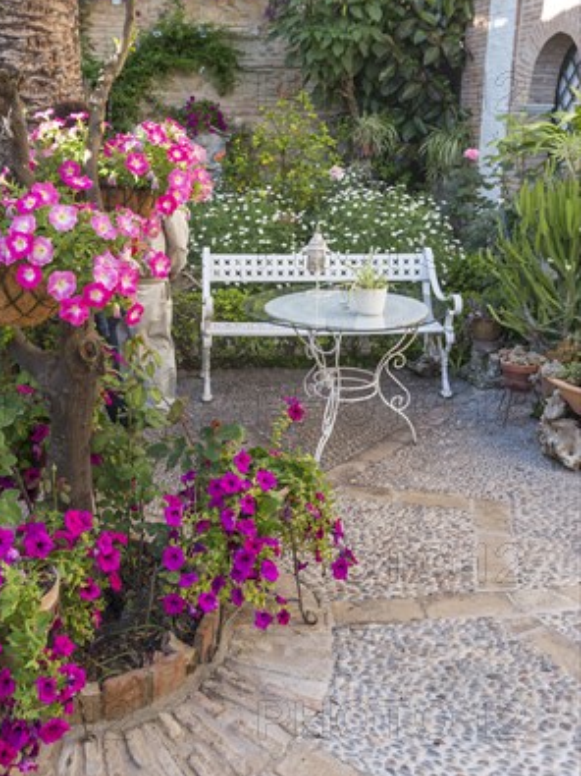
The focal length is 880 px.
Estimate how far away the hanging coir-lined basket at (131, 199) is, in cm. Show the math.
Edges: (101, 197), (155, 204)
Actual size: about 17.5 cm
Apparent size = sqrt((155 - 101)^2 + (204 - 197)^2) = 54 px
Distance = focal length * actual size / apparent size = 880 * 17.5 / 54 = 285.2 cm
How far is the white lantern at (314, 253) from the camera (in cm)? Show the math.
Edges: (315, 231), (323, 274)
Actual size: about 24.9 cm
Apparent size = sqrt((323 - 315)^2 + (274 - 231)^2) = 44 px
Distance = focal length * actual size / apparent size = 880 * 24.9 / 44 = 498.0 cm
